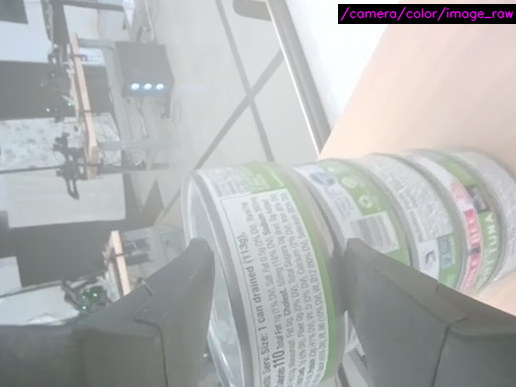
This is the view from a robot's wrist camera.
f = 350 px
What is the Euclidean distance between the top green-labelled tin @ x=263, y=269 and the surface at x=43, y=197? 14 feet
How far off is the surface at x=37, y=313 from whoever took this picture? 11 feet
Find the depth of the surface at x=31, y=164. 11 feet
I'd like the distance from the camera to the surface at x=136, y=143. 11 feet
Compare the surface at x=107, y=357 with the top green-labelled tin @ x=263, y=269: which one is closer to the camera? the surface at x=107, y=357
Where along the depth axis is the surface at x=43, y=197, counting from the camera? 12 feet
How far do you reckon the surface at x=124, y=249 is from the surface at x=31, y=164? 5 feet
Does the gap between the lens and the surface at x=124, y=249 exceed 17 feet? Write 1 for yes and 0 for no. 0
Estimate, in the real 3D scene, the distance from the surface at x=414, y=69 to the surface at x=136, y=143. 12 feet
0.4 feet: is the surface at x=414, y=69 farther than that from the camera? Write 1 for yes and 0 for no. 1
